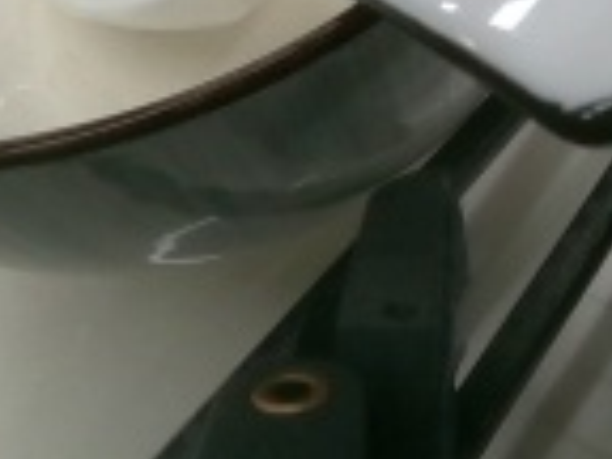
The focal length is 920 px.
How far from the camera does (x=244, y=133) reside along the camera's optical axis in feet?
0.27

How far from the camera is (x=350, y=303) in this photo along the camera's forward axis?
0.07m

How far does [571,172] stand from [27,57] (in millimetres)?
84

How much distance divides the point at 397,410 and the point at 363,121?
0.03m

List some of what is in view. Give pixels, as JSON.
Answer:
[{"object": "chopsticks", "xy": [554, 295]}]

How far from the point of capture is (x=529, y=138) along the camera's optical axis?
0.14 metres

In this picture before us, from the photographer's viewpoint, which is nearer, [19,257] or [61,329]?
[19,257]

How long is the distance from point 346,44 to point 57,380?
0.09 meters

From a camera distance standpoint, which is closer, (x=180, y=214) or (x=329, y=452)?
(x=329, y=452)

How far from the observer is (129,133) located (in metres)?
0.08

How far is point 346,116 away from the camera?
0.289 ft

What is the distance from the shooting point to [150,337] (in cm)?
14.5

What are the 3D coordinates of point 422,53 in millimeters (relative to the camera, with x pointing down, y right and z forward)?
(-17, 11, 85)

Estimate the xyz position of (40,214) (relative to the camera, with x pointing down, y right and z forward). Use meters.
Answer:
(-0.002, -0.024, 0.090)

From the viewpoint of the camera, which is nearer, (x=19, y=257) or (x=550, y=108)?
(x=550, y=108)

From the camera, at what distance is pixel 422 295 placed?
0.08 meters

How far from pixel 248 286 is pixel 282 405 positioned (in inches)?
2.93

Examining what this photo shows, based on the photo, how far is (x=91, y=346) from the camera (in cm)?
14.7
